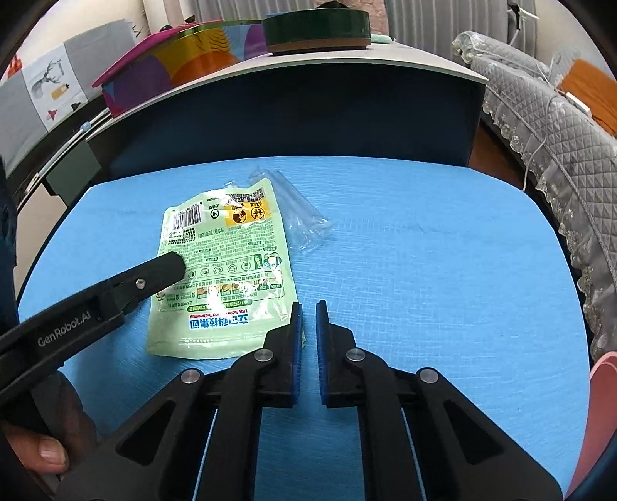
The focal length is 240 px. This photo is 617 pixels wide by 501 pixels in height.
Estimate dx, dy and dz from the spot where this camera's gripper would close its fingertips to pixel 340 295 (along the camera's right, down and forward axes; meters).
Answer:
(0.017, -0.012, 0.003)

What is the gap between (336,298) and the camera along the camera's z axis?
13.1 cm

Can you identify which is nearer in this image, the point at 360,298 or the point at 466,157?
the point at 360,298

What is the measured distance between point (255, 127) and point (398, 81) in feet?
0.477

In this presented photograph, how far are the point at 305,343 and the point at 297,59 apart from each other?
0.724 feet

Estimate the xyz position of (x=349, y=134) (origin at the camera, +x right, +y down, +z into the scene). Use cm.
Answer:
(3.9, -11.2, 20.1)

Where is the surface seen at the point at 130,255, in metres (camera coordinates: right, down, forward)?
(-0.167, 0.003, 0.177)

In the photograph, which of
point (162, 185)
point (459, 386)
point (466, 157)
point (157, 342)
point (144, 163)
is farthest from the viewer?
point (144, 163)

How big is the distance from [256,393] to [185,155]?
0.965 feet

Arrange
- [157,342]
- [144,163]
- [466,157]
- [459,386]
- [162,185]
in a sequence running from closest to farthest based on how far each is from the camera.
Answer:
[459,386]
[157,342]
[466,157]
[162,185]
[144,163]

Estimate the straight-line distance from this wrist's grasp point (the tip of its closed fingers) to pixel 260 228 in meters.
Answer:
0.068

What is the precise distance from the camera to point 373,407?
0.175 ft

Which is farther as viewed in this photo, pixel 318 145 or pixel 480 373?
pixel 318 145

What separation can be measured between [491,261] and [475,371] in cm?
7.8

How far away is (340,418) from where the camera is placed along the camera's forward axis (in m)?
0.092

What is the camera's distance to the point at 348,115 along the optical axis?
186 mm

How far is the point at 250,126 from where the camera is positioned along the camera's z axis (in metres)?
0.213

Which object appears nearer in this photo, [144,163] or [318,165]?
[318,165]

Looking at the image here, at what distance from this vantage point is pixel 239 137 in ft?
0.741

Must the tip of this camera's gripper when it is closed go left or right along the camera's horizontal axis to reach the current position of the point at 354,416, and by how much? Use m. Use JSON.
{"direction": "right", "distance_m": 0.021}

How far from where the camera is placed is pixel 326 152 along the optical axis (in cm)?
22.2

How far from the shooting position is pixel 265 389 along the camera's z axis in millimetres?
65

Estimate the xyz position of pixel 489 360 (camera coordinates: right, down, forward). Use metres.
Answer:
(0.101, 0.060, 0.093)

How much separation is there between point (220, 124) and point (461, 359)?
0.948ft

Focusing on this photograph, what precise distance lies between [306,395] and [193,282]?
0.320 ft

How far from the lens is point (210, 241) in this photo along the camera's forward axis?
0.154 m

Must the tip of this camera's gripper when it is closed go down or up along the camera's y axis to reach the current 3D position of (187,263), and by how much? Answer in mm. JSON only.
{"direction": "up", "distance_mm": 30}
